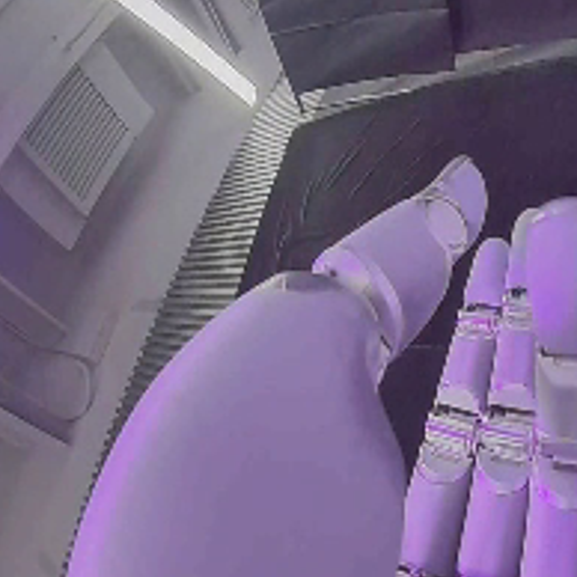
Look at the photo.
Could you estimate how far point (352, 156) is from the camera?
A: 0.83 metres B: 1.21 metres
=> B: 1.21 metres
Is point (346, 126) less than 3 metres out from the lens?
A: Yes B: No
=> A: Yes
Identify whichever of point (227, 16) and point (105, 16) lies farther from the camera.
A: point (105, 16) B: point (227, 16)
=> B: point (227, 16)
depth from camera for point (120, 325)
A: 3.72 metres B: 2.37 metres
=> B: 2.37 metres
